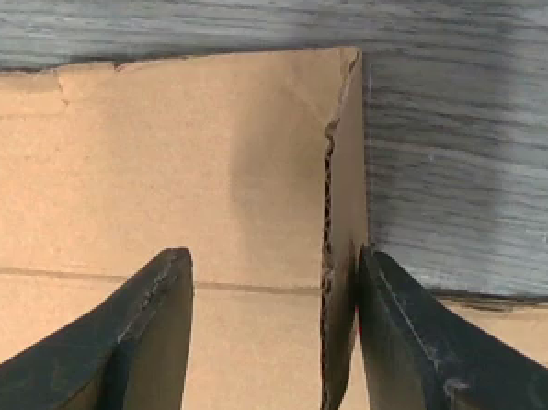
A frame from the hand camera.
line length the spot at (423,241) to the spot at (385,83) (centimeters):
3.8
line length the spot at (67,17) to the spot at (214,250) (centimeters):
7.0
line length the spot at (131,135) to the spot at (19,120) (centimeters):
3.4
distance camera to the spot at (423,241) (centimeters):
16.9
the spot at (251,177) distance to camera (centimeters):
17.7
